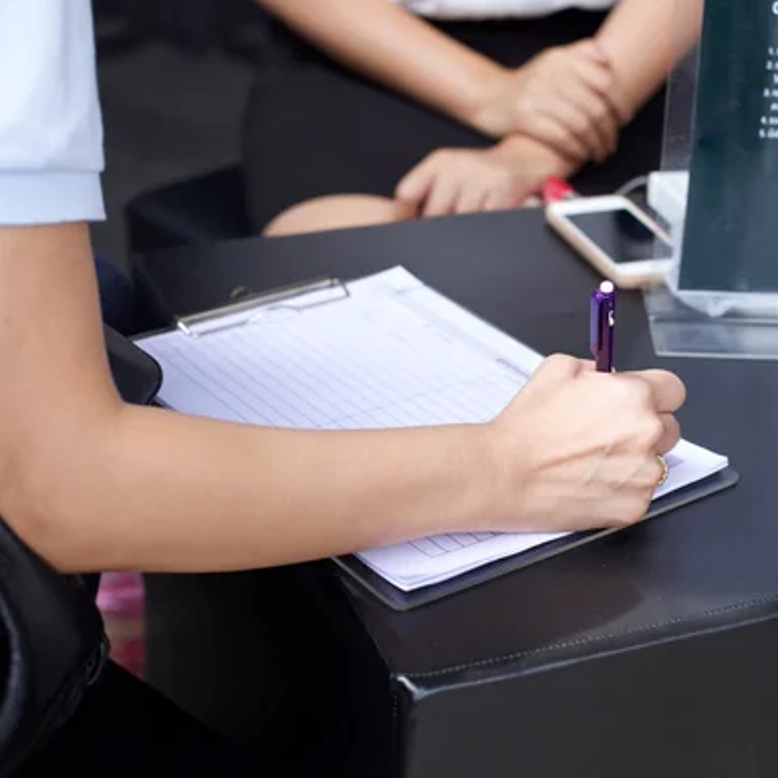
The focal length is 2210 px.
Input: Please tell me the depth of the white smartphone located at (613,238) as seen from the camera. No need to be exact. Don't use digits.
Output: One hundred fifty-one centimetres
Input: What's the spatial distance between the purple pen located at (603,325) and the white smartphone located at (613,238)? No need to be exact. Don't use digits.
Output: Thirty centimetres
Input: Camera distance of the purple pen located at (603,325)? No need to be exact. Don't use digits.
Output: One hundred twenty-one centimetres
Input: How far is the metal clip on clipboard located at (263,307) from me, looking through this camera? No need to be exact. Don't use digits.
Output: One hundred thirty-seven centimetres
